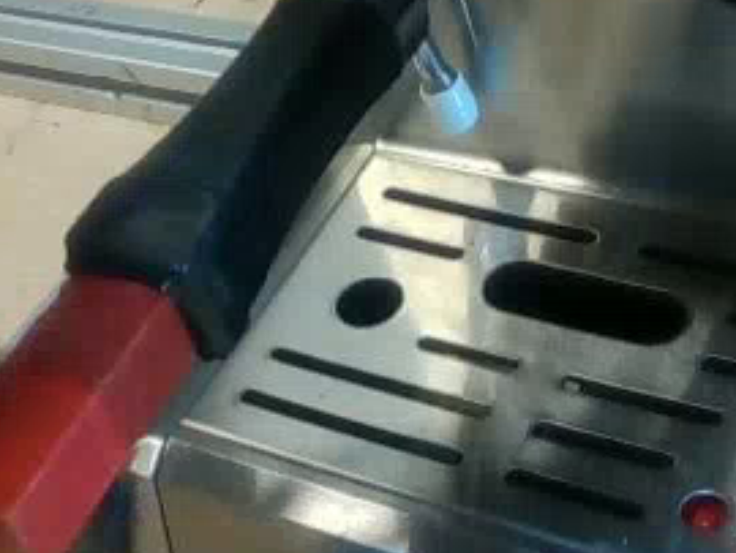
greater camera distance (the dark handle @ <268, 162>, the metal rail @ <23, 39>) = the metal rail
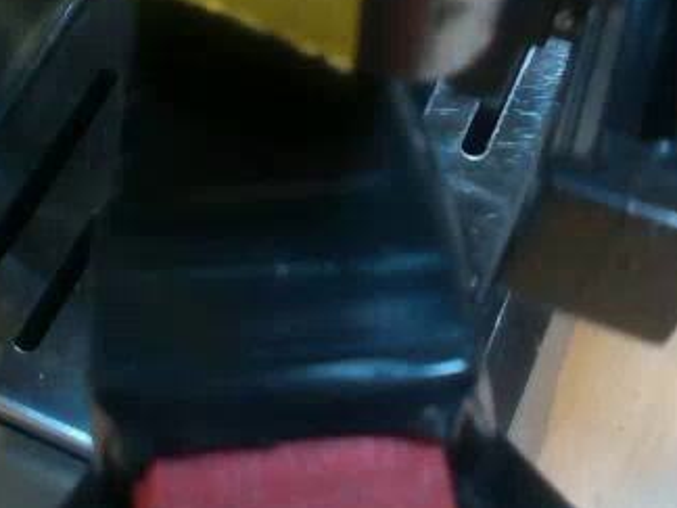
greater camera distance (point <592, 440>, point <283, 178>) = point <592, 440>
